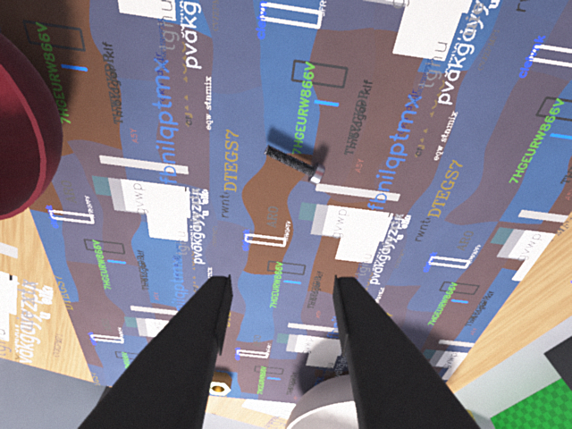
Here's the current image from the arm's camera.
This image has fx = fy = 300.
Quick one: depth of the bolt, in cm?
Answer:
about 21.3 centimeters
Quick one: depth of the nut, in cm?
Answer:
about 35.8 centimeters
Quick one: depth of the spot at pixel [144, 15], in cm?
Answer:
about 17.7 centimeters
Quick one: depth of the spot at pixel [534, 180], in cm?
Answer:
about 22.4 centimeters
